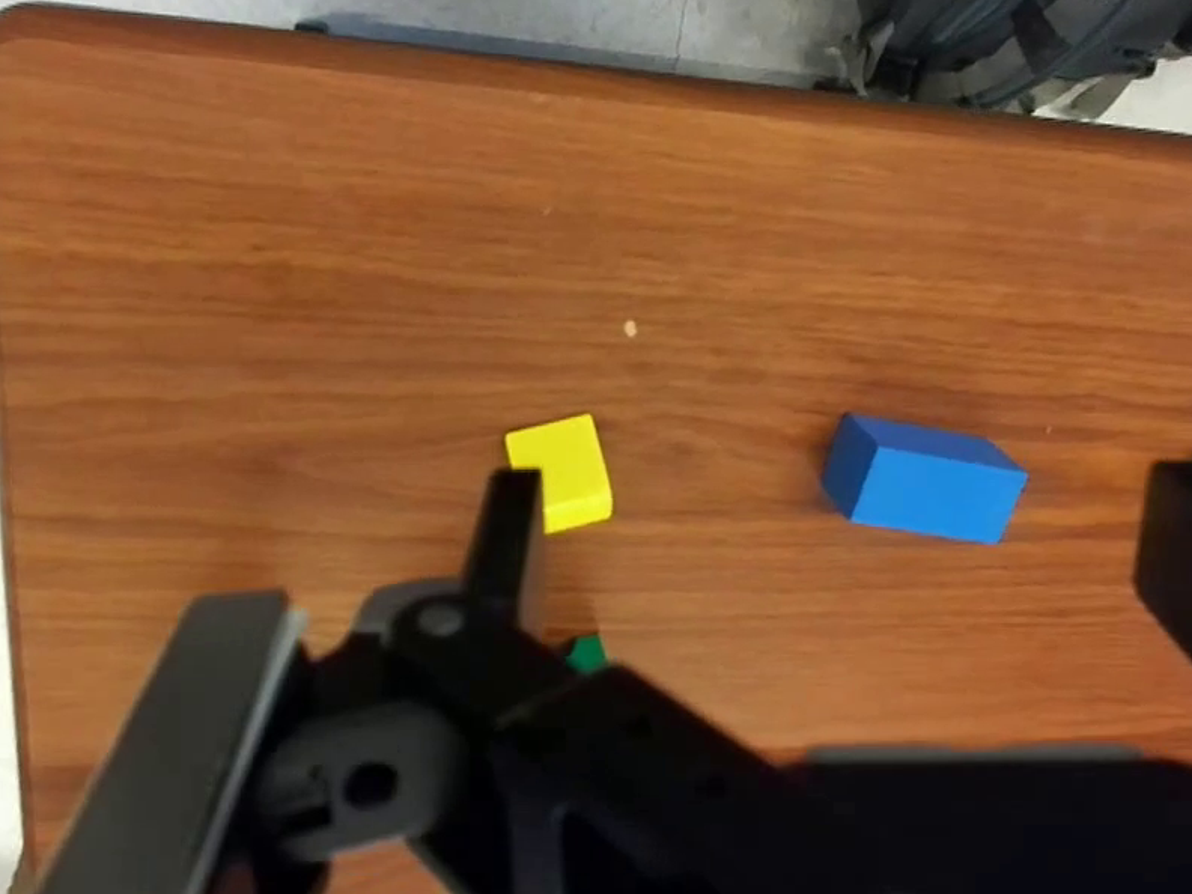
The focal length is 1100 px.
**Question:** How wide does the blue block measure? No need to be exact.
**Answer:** 37 mm, roughly.

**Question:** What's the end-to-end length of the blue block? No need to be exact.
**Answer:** My estimate is 69 mm.

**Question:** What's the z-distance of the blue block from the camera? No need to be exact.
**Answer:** About 380 mm.

